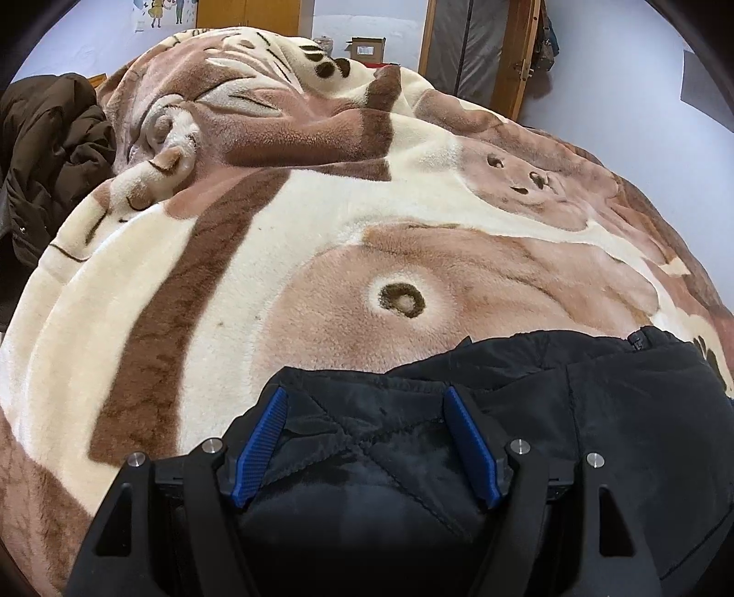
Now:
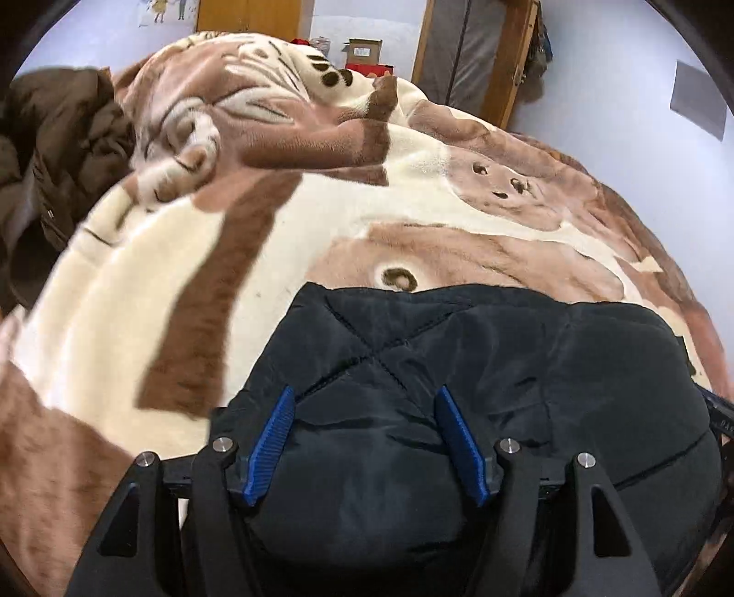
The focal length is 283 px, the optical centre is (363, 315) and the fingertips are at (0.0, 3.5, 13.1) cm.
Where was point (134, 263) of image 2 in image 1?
[94, 282]
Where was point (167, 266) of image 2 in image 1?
[128, 285]
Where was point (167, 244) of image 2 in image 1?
[131, 259]
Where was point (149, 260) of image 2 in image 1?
[110, 278]
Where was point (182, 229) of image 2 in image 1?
[149, 240]
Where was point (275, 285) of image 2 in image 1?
[242, 311]
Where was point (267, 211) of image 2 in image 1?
[243, 216]
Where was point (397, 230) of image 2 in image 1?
[400, 234]
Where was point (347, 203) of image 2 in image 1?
[340, 202]
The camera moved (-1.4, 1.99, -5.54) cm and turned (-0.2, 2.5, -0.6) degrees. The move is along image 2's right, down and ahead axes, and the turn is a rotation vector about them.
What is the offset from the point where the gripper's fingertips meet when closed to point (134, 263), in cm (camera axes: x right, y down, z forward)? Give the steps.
In image 1: (94, 282)
Lens distortion: too large to triangulate
Depth ~ 20.5 cm
Right of the camera ~ -22.4 cm
Down from the camera ~ -5.1 cm
Offset = (right, down, depth) - fingertips = (-22.4, -5.1, 20.5) - (0.0, 3.5, 13.1) = (-22.4, -8.6, 7.4) cm
Is that point where the fingertips would close? no
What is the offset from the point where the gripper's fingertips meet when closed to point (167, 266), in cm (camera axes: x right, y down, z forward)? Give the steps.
In image 1: (128, 285)
Lens distortion: too large to triangulate
Depth ~ 21.9 cm
Right of the camera ~ -18.6 cm
Down from the camera ~ -4.7 cm
Offset = (right, down, depth) - fingertips = (-18.6, -4.7, 21.9) - (0.0, 3.5, 13.1) = (-18.6, -8.2, 8.8) cm
Is that point where the fingertips would close? no
